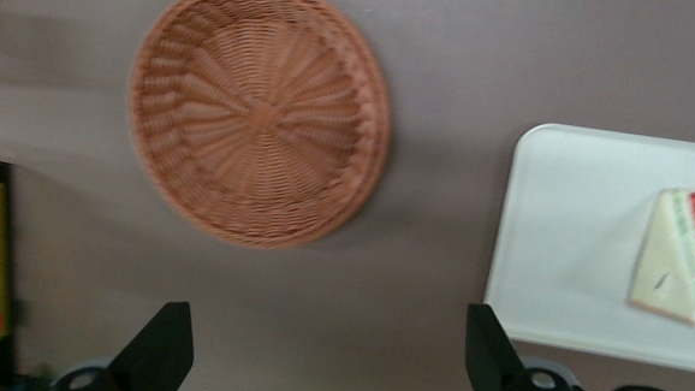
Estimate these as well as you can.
Sideways distance, fingertips to the round reddish-brown wicker basket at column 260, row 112 in mm?
110 left

How far does the TCP still need to travel forward to reach the level of the cream-white tray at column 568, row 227 in mm? Number only.
363

How far in the gripper's pointing direction does the round reddish-brown wicker basket lie beyond the fingertips in mm? Number only.
390

For alignment with the cream-white tray, what lateral step should the arm take in mm?
246 right

